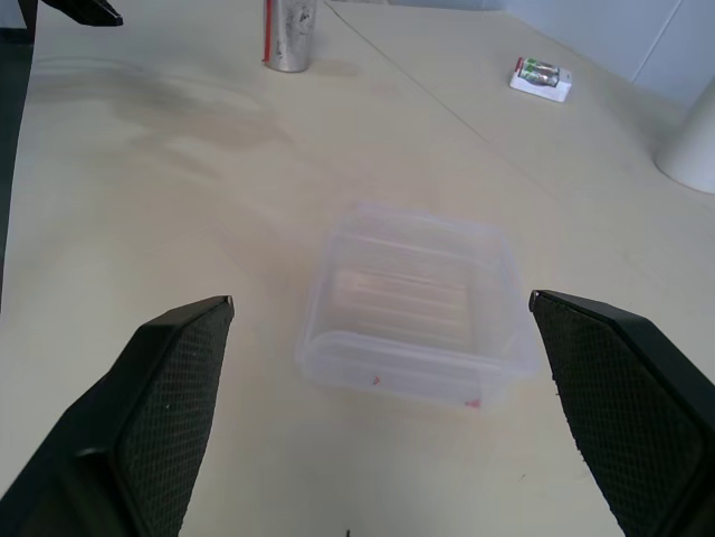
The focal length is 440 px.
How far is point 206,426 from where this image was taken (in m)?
0.083

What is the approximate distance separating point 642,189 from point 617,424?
43.7 centimetres

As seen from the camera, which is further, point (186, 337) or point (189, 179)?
point (189, 179)

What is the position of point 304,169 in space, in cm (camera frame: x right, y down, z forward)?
(-3.5, -7.7, 35.2)

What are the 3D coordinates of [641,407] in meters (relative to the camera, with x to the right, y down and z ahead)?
(0.044, 0.021, 0.066)

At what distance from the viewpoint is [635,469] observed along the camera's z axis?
0.219 ft

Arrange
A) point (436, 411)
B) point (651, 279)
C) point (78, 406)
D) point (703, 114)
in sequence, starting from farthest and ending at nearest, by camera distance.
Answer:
point (703, 114) > point (651, 279) > point (436, 411) > point (78, 406)

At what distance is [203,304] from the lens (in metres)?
0.092

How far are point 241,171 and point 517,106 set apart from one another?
362 mm

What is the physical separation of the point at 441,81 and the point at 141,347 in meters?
0.552

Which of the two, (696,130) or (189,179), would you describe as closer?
(189,179)

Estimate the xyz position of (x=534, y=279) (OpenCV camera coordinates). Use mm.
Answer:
(125, 9, 296)

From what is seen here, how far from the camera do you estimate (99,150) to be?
0.328 metres

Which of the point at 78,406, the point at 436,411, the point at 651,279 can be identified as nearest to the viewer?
the point at 78,406

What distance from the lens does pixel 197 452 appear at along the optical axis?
78mm

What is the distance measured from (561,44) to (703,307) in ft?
2.108

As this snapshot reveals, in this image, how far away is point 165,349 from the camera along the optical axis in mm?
70

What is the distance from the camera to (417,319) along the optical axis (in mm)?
256

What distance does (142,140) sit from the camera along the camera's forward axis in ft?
1.137

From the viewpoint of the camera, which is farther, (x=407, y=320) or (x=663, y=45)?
(x=663, y=45)

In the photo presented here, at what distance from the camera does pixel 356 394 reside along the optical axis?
211 millimetres

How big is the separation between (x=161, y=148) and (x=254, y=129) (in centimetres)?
8.0

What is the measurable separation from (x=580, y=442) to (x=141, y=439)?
7.6 cm
